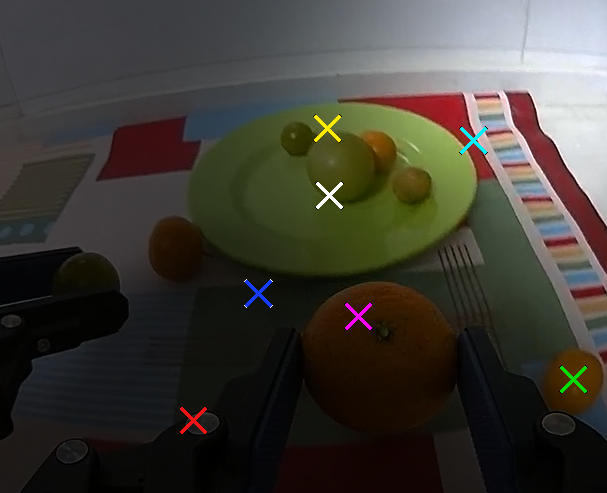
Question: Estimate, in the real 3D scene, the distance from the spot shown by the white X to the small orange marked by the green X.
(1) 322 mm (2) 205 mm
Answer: 2

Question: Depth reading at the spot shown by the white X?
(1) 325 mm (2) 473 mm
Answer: 1

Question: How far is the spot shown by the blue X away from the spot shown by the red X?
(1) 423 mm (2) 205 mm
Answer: 2

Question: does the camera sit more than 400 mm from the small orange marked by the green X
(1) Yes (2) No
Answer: 2

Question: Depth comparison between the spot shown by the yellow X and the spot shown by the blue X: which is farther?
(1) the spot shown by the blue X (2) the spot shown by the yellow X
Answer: 2

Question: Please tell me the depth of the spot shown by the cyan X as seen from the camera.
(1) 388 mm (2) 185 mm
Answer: 1

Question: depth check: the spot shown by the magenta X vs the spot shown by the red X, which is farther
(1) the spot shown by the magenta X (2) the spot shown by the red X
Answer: 1

